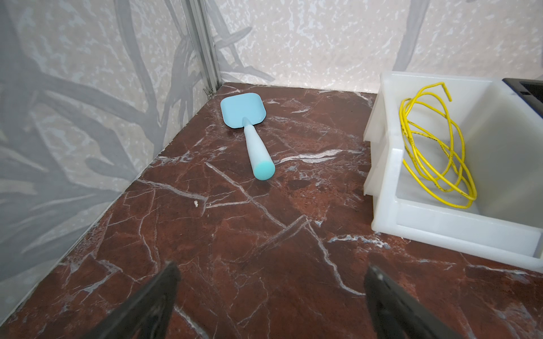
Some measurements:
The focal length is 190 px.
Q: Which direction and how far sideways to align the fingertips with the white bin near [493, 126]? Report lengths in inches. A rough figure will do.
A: About 9 in right.
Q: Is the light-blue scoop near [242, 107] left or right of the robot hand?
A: Left, no doubt.
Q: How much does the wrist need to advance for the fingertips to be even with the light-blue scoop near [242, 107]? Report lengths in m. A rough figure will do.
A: Still 0.27 m.
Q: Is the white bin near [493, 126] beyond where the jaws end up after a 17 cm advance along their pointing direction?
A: no
